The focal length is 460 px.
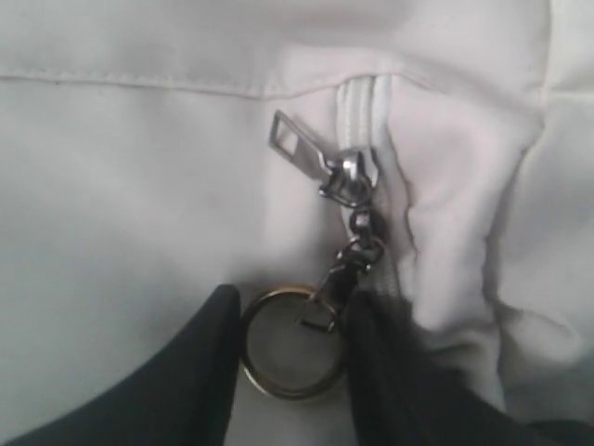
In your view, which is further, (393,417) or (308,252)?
(308,252)

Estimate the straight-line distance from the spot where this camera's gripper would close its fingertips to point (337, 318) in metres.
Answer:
0.019

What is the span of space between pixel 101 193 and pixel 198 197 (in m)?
0.023

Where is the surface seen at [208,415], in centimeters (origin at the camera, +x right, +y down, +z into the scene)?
(-1.2, 3.0, 6.4)

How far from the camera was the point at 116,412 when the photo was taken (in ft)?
0.212

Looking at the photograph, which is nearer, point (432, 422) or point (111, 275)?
point (432, 422)

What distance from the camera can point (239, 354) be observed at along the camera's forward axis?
0.084 meters

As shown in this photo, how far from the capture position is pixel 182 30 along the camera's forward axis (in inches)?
4.42

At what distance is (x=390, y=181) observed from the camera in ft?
0.341

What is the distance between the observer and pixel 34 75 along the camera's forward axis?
112mm

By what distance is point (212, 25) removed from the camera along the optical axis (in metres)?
0.112

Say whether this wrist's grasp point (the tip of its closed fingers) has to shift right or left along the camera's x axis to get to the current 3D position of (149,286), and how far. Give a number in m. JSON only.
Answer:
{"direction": "left", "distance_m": 0.036}

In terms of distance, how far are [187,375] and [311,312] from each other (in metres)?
0.041

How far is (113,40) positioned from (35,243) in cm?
5.3

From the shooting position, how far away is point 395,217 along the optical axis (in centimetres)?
10.5

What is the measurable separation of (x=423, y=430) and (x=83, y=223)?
0.294ft

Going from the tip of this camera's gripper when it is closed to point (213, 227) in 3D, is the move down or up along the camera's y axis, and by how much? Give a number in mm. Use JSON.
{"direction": "up", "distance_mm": 26}

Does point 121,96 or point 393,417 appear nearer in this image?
point 393,417

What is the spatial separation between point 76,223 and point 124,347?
33mm

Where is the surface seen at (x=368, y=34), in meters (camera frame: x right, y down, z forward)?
(0.017, -0.040, 0.109)

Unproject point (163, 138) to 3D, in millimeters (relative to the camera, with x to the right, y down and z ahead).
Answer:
(-32, -16, 112)

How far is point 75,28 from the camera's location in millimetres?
111

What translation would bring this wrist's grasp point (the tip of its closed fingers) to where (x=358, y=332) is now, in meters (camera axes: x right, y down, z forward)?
(0.013, -0.005, -0.026)

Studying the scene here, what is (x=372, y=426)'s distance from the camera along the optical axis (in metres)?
0.063
